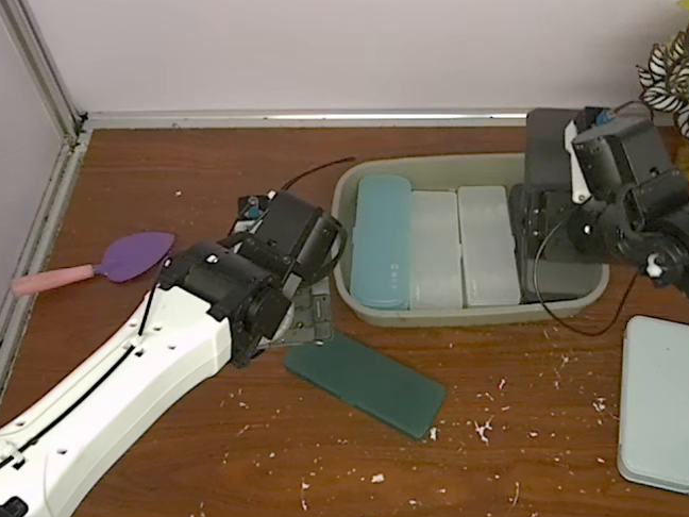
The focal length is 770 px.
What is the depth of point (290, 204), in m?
0.650
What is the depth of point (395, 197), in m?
1.093
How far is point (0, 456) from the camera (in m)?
0.443
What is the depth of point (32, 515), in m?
0.425
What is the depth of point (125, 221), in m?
1.112
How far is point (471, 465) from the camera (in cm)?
88.5
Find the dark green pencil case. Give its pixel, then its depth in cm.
(383, 386), 93.5 cm
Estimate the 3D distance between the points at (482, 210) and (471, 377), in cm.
24.7
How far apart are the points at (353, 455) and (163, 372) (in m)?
0.446
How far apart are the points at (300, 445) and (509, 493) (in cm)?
24.5
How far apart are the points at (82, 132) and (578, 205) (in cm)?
88.0
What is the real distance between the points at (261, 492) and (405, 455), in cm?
16.8
